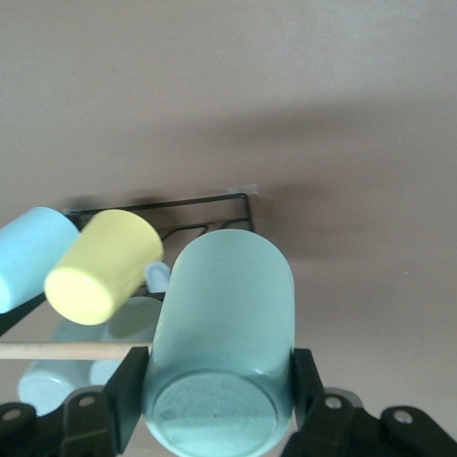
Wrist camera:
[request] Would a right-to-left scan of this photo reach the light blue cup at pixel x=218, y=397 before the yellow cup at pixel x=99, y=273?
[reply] yes
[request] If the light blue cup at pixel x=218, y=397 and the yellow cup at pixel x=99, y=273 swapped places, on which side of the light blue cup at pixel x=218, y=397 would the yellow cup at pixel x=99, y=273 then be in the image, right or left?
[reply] right
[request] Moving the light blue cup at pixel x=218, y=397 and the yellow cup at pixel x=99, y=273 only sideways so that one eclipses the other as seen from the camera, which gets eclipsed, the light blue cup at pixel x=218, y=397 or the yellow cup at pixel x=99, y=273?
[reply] the yellow cup
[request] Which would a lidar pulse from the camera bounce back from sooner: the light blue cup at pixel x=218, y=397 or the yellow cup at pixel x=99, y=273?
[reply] the light blue cup
